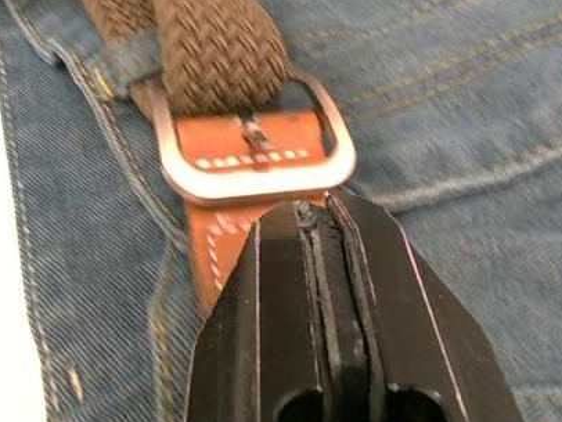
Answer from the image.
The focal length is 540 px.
the buckle at (252, 137) z distance from camera (cm) = 10.7
sensor-to-belt at (193, 22) distance (cm) = 11.4
the surface at (194, 168) camera distance (cm) = 10.5
real distance the belt at (193, 22) to the buckle at (252, 137) (cm) = 3.0
closer one (the surface at (211, 25), the surface at (67, 137)) = surface at (211, 25)
camera depth of the surface at (305, 217) (cm) = 8.1
straight-line distance the surface at (305, 217) to the surface at (67, 137) (cm) = 9.5
